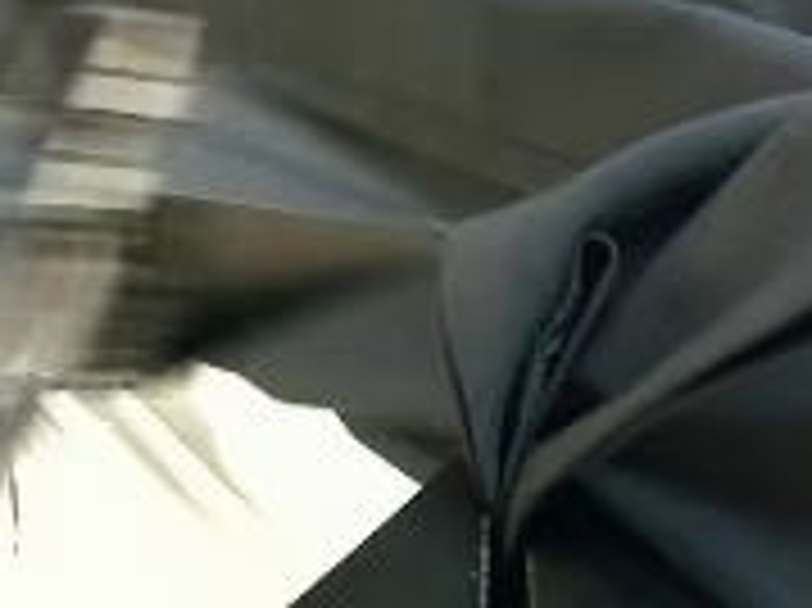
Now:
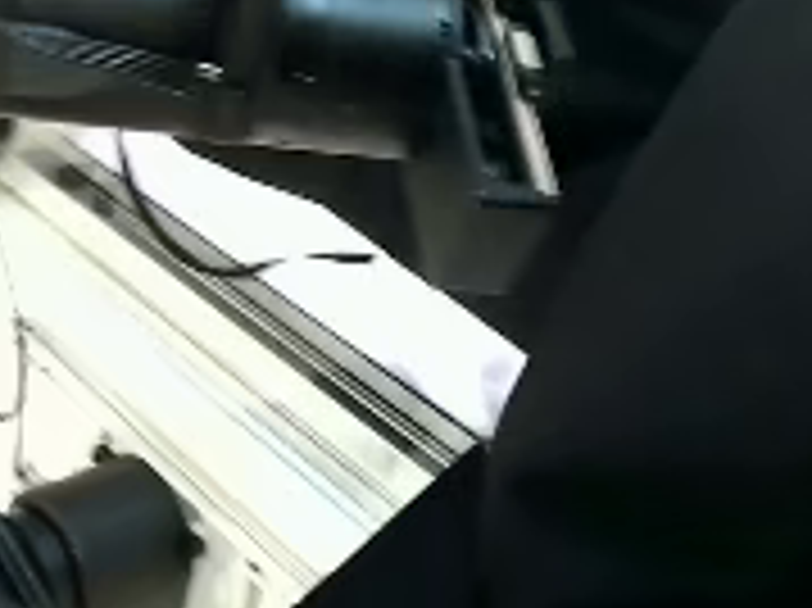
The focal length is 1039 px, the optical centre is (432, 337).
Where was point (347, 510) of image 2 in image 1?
out of view
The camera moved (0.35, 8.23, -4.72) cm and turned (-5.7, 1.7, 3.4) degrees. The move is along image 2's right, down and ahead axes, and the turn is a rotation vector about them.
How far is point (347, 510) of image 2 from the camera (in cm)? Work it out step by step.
In image 1: out of view, so can't triangulate
Depth by eye ≈ 57.7 cm
